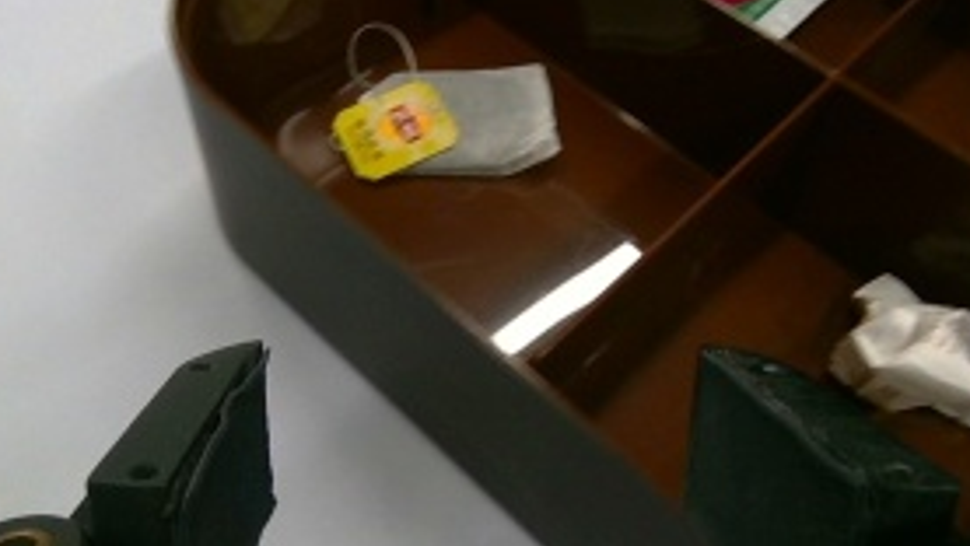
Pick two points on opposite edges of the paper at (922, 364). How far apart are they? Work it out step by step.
Actual span ≈ 2.7 cm
Endpoints: (905, 411), (945, 306)
Span in pixels = sqrt((945 - 905)^2 + (411 - 306)^2) = 112 px
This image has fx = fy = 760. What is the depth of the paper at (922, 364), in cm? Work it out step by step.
Distance from the camera = focal length * actual span / span in pixels = 760 * 2.7 / 112 = 18.3 cm
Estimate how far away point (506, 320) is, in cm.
20.5
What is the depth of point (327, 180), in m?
0.222
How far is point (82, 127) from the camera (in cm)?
22.8
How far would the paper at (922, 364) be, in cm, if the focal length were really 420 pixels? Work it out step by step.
Distance from the camera = focal length * actual span / span in pixels = 420 * 2.7 / 112 = 10.1 cm
